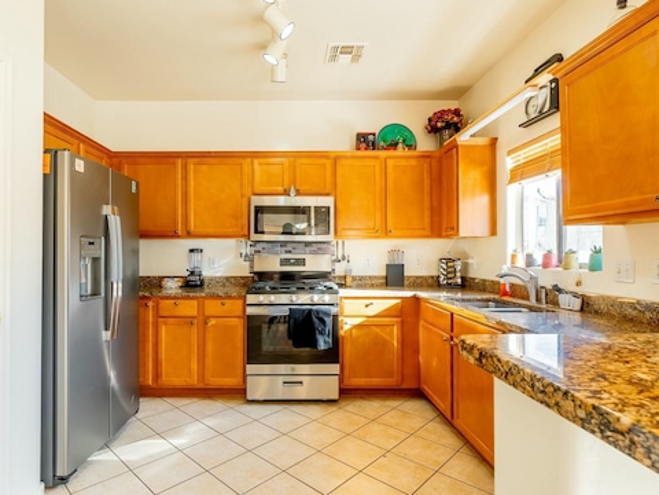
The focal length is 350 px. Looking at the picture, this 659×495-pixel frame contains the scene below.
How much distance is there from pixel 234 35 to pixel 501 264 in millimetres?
2660

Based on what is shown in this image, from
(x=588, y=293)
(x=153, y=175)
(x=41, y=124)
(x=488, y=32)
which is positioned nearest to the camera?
(x=41, y=124)

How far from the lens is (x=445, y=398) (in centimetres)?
258

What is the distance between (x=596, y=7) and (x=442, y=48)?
92 cm

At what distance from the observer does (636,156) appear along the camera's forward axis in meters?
1.46

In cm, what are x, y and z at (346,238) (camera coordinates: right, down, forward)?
(14, -9, 338)

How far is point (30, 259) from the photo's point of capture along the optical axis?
159cm

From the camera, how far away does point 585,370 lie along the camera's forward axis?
67cm

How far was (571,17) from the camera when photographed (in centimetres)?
226

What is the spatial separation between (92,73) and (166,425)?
2928mm

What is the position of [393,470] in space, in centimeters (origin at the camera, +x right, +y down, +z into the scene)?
(35, 127, 205)

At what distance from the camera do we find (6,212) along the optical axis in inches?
56.5

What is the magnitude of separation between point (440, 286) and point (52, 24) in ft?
12.2

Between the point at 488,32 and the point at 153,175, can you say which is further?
the point at 153,175

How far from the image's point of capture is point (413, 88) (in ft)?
11.2

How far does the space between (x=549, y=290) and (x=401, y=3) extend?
2017 mm

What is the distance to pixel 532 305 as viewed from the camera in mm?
2349

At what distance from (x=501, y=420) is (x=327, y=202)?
2547 millimetres

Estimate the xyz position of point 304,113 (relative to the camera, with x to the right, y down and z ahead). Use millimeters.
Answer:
(-280, -1370, 3568)

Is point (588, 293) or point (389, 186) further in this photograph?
point (389, 186)

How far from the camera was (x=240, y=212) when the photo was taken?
10.6ft

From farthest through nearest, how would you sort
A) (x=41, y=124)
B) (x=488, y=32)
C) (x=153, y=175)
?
1. (x=153, y=175)
2. (x=488, y=32)
3. (x=41, y=124)

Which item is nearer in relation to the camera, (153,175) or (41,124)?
(41,124)
